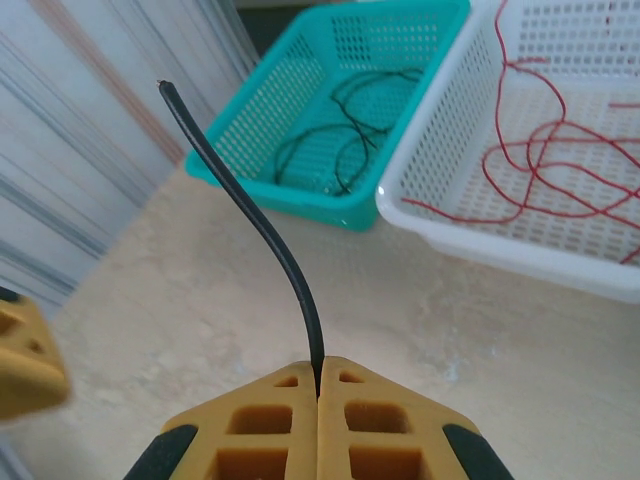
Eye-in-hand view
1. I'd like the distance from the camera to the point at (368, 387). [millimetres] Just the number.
77
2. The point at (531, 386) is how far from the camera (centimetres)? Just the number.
33.0
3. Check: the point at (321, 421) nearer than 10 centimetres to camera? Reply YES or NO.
YES
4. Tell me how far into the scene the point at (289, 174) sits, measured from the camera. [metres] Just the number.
0.570
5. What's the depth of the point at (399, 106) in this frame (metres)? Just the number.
0.571
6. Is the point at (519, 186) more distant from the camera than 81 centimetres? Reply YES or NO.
NO
